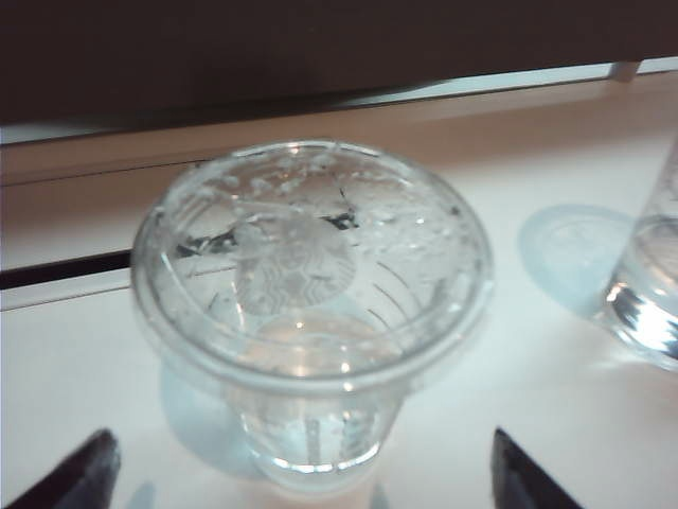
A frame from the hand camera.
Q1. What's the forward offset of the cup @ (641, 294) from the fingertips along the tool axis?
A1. 0.125 m.

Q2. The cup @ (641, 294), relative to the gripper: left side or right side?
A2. Right.

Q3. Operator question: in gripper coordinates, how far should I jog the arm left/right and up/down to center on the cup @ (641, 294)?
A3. Right by 0.145 m, down by 0.045 m.

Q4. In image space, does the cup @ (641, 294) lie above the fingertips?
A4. Yes.

